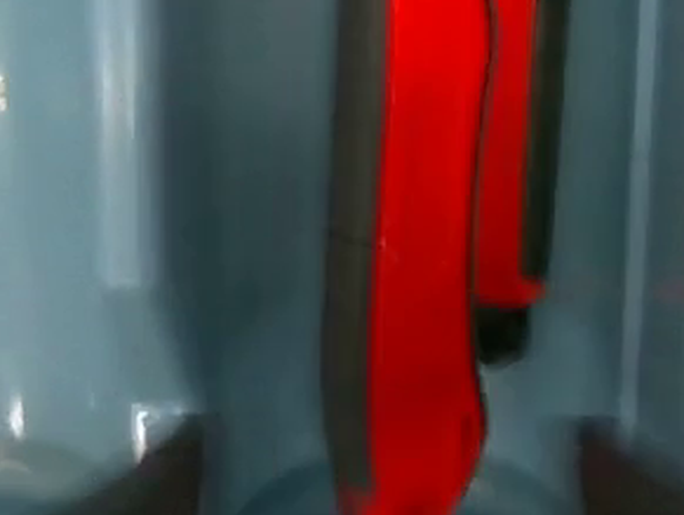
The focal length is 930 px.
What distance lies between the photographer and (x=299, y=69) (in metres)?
0.245

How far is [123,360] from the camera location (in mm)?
217

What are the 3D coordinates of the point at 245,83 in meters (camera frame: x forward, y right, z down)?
(0.232, -0.024, -0.043)

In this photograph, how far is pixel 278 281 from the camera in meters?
0.243

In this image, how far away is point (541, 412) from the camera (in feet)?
0.814

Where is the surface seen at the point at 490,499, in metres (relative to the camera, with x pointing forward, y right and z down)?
(0.261, 0.043, 0.070)

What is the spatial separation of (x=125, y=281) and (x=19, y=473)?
101 mm

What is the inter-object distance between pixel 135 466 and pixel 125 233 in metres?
0.085

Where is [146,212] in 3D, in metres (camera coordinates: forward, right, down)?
(0.196, -0.040, -0.009)

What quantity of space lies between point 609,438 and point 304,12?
0.155 metres

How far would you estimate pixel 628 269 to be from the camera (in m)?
0.217

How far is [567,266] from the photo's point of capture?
0.774 feet

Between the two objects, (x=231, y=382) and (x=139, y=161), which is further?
(x=231, y=382)

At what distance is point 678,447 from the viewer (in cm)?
19.2

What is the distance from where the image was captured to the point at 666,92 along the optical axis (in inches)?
7.92

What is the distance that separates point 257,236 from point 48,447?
9.2cm

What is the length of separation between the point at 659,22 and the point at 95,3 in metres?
0.123

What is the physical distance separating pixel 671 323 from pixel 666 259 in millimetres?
14

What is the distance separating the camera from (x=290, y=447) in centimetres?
25.8

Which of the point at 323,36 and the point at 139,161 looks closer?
the point at 139,161

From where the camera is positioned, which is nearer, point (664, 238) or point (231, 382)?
point (664, 238)
